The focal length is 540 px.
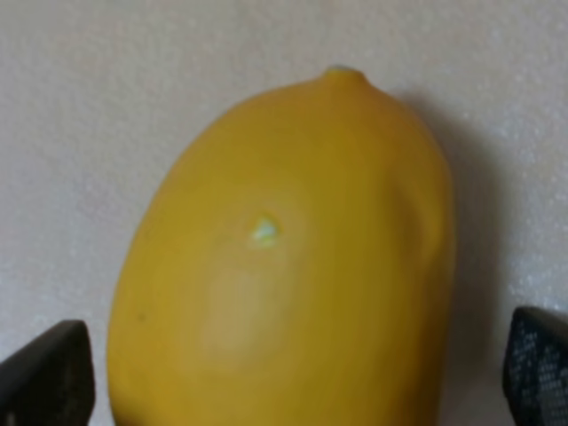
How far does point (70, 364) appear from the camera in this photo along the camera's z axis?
0.307 ft

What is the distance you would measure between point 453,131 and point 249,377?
68 millimetres

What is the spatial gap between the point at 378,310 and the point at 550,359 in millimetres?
47

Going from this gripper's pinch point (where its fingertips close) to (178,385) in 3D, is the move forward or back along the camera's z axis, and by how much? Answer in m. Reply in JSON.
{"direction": "back", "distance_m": 0.042}

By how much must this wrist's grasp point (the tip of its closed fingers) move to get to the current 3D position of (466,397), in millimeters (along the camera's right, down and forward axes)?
(39, 12, 4)

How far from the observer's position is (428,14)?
0.110m

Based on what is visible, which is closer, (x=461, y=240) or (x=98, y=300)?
(x=461, y=240)

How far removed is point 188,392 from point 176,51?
3.04 inches

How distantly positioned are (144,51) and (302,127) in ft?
0.202

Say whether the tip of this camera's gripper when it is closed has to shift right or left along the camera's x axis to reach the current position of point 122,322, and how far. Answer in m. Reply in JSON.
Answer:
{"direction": "left", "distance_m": 0.028}

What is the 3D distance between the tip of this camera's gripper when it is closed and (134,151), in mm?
60

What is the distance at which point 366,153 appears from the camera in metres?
0.077

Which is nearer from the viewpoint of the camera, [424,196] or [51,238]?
[424,196]

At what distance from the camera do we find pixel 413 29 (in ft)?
0.365

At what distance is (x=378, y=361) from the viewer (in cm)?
7.6

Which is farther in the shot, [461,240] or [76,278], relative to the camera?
[76,278]

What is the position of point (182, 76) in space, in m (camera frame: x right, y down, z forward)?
(-0.024, -0.031, 0.123)

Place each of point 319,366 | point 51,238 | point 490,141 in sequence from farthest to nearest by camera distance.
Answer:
point 51,238 > point 490,141 > point 319,366

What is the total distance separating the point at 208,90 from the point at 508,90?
2.51 inches

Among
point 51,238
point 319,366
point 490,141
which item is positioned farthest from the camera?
point 51,238

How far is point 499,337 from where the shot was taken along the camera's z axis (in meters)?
0.120

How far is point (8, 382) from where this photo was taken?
0.081 meters

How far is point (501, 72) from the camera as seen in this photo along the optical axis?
0.109 meters

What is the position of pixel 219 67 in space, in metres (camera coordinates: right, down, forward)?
(-0.015, -0.033, 0.121)

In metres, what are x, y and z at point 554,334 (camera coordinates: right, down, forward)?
(0.048, 0.022, 0.098)

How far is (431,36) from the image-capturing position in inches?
4.36

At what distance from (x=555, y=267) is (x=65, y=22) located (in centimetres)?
12.2
